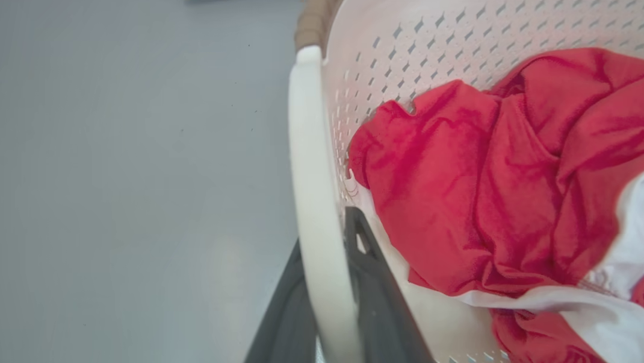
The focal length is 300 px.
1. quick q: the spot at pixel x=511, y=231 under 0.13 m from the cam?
nope
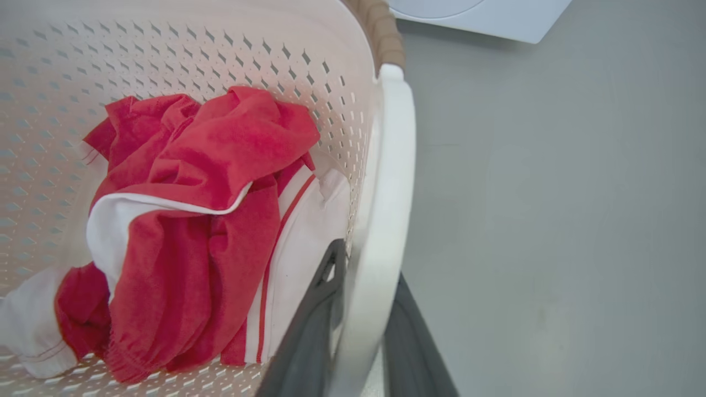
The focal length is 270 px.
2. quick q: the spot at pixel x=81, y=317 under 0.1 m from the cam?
nope
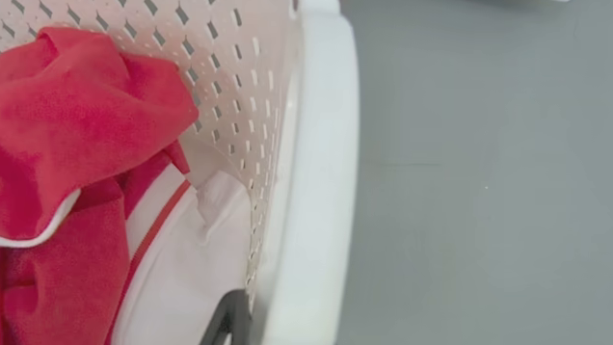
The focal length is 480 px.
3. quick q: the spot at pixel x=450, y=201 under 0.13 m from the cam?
nope
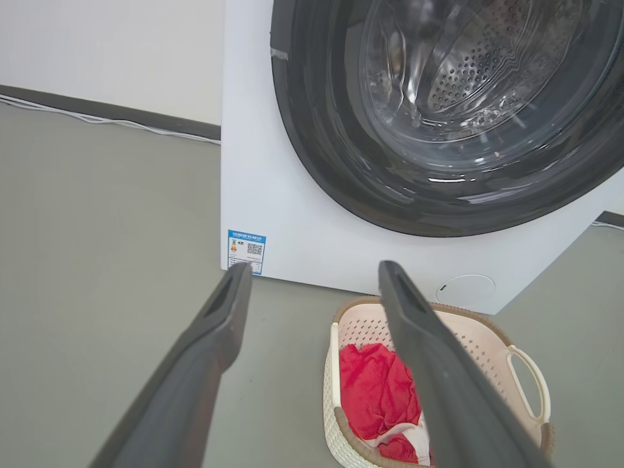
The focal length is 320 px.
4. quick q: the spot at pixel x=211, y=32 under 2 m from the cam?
yep
